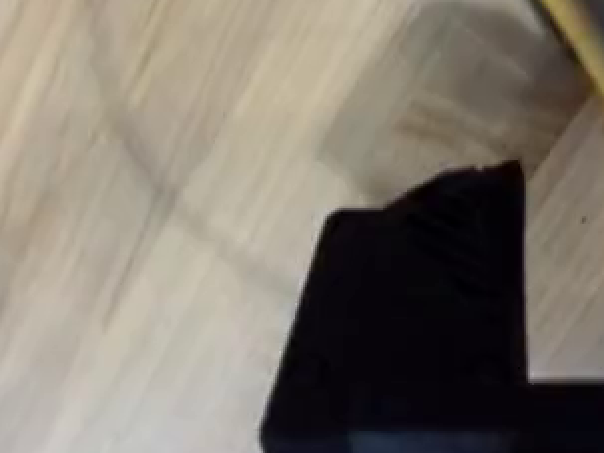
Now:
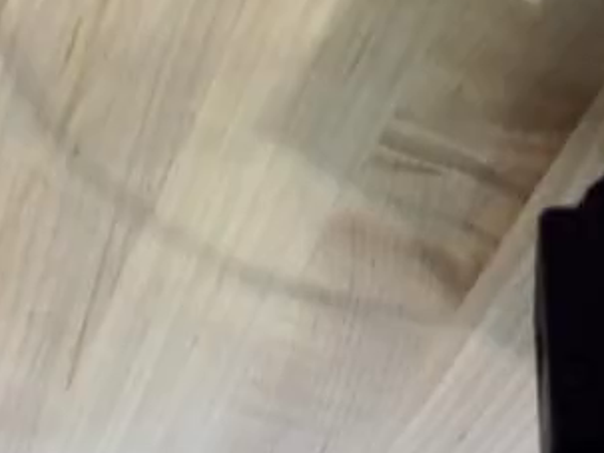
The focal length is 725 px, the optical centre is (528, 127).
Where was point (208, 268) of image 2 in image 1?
[244, 219]
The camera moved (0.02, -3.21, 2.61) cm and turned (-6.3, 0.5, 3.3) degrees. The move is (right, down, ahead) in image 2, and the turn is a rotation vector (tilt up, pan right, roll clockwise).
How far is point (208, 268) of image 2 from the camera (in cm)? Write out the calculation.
Match in image 1: (244, 219)
Lens distortion: small
Without the rotation = (244, 219) rotated by (6.3, -0.5, -3.3) degrees = (243, 155)
Parallax in y = 155 − 268 = -113 px
Pixels from centre = 155 − 127 = 28 px
Depth = (focal length × move down − pixels from centre × move ahead) / parallax = (725 × (-3.21) − 28 × 2.61) / (-113) = (-2327.25 − 73.08) / (-113) = -2400.33 / (-113) = 21.2 cm
